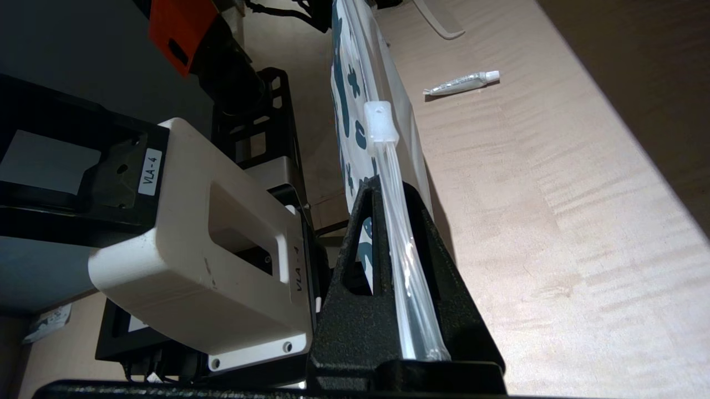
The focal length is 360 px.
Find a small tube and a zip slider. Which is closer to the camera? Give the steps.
Small tube: pixel (463, 82), depth: about 34.9 cm
Zip slider: pixel (378, 124), depth: about 11.1 cm
Depths: 11.1 < 34.9
Answer: zip slider
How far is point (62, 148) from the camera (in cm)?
26.6
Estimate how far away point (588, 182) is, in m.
0.27
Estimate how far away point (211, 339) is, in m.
0.37
